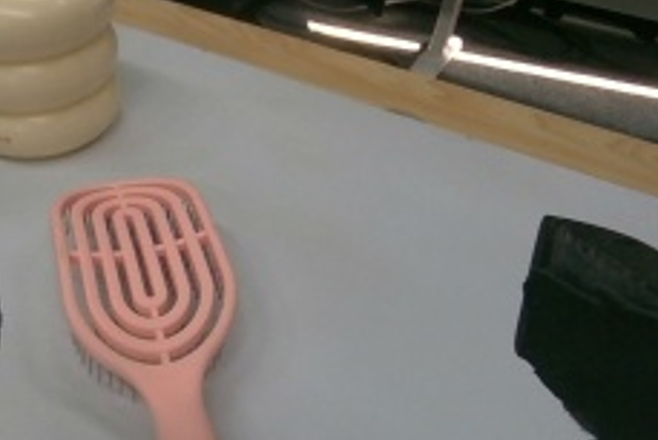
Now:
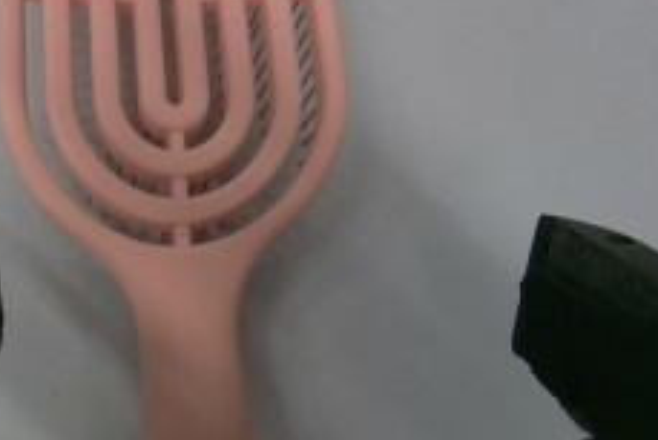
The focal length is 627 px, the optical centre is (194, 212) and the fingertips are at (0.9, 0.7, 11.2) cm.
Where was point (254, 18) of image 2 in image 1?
[184, 255]
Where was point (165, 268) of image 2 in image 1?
[158, 376]
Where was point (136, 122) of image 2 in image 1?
[131, 311]
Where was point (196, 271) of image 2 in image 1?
[176, 375]
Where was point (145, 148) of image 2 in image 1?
[138, 318]
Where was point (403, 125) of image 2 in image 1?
[282, 300]
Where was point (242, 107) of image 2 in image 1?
[184, 292]
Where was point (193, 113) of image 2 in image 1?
[161, 299]
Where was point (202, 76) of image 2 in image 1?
[162, 282]
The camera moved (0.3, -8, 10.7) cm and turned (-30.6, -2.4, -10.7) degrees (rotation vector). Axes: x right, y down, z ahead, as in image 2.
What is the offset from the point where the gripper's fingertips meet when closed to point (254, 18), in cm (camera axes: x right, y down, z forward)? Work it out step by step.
Same point in image 1: (184, 255)
Lens distortion: small
Without the rotation = (184, 255) rotated by (30.6, 2.4, 10.7) degrees = (237, -101)
Shift in y = -101 - 18 = -119 px
Pixels from centre = -101 - 212 = -313 px
Depth = (focal length * move down - pixels from centre * move ahead) / shift = (627 * (-8) - (-313) * 10.7) / (-119) = (-5016 - (-3349.1)) / (-119) = -1666.9 / (-119) = 14.0 cm
Right of the camera = (x - centre x) * depth / focal length = (254 - 194) * 14.0 / 627 = 1.3 cm
Down from the camera = (y - centre y) * depth / focal length = (18 - 212) * 14.0 / 627 = -4.3 cm
Offset = (right, down, depth) - fingertips = (1.3, -4.3, 14.0) - (0.9, 0.7, 11.2) = (0.4, -5.0, 2.8) cm
Between the fingers? no
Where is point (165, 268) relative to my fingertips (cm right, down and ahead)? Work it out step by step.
Same point in image 1: (158, 376)
Lens distortion: small
Without the rotation = (158, 376) rotated by (30.6, 2.4, 10.7) degrees = (187, 28)
Shift in y = 28 - 268 = -240 px
Pixels from centre = 28 - 212 = -184 px
Depth = (focal length * move down - pixels from centre * move ahead) / shift = (627 * (-8) - (-184) * 10.7) / (-240) = (-5016 - (-1968.8)) / (-240) = -3047.2 / (-240) = 12.7 cm
Right of the camera = (x - centre x) * depth / focal length = (165 - 194) * 12.7 / 627 = -0.6 cm
Down from the camera = (y - centre y) * depth / focal length = (268 - 212) * 12.7 / 627 = 1.1 cm
Offset = (right, down, depth) - fingertips = (-0.6, 1.1, 12.7) - (0.9, 0.7, 11.2) = (-1.5, 0.4, 1.5) cm
Between the fingers? maybe
